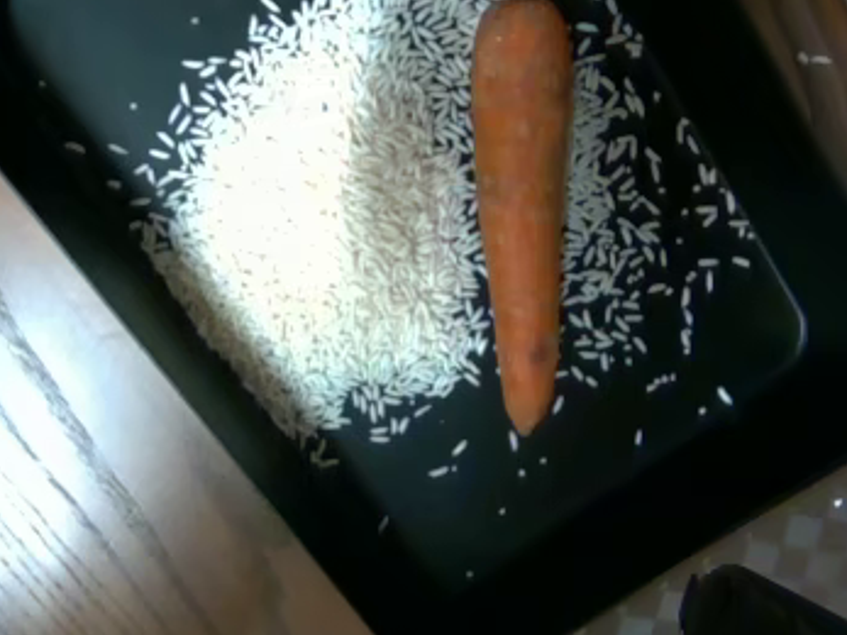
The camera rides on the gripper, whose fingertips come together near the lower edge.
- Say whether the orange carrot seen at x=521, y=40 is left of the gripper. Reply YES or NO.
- NO.
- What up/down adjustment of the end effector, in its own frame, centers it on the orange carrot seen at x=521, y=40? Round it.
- It's 5cm up.
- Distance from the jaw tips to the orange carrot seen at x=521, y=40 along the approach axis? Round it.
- The orange carrot seen at x=521, y=40: 16cm.
